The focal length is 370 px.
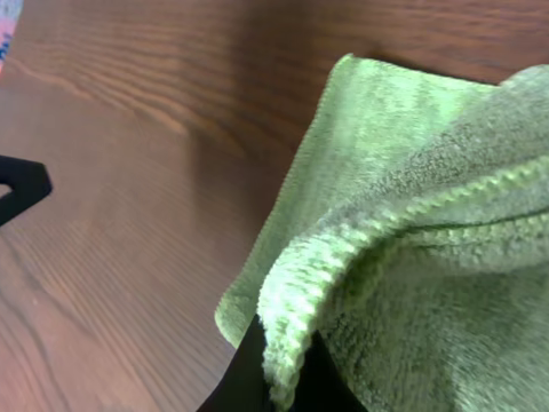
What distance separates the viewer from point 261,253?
0.20 meters

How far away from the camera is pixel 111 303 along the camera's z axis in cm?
29.4

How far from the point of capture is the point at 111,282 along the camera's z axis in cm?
29.7

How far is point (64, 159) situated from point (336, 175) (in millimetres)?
309

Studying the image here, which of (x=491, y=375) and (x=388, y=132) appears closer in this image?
(x=491, y=375)

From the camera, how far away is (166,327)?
254 mm

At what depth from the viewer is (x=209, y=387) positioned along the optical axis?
224 millimetres

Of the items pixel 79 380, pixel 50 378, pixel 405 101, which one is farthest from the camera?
pixel 50 378

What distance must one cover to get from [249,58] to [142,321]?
20.0cm

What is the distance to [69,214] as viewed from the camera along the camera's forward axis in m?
0.35

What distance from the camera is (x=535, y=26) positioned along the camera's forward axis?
156 millimetres

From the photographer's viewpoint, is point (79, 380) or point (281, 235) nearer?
point (281, 235)

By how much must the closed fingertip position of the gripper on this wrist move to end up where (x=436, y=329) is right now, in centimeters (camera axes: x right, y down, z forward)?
(6.3, 1.3, 4.8)

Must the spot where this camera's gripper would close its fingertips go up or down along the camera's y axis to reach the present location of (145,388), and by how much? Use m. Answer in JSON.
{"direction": "down", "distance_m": 0.092}

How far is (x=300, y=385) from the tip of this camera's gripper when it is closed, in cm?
3.3

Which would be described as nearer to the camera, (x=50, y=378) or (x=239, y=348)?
(x=239, y=348)

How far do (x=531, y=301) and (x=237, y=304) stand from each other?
134mm

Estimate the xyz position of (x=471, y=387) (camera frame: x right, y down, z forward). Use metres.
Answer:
(0.075, 0.069, 0.140)

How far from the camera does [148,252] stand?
0.911 feet

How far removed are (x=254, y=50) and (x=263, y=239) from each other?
5.09 inches

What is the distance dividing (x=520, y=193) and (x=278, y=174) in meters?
0.12

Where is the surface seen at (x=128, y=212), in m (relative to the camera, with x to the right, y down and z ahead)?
(-0.117, 0.005, 0.299)

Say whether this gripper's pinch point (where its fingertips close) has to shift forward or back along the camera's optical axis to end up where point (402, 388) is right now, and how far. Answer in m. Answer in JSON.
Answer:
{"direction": "forward", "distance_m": 0.044}

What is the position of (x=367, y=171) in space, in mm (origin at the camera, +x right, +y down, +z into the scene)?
(46, -17, 182)

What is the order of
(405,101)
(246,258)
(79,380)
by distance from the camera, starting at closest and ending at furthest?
(405,101), (246,258), (79,380)

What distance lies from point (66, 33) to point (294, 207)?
0.39 m

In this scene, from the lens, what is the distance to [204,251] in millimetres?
245
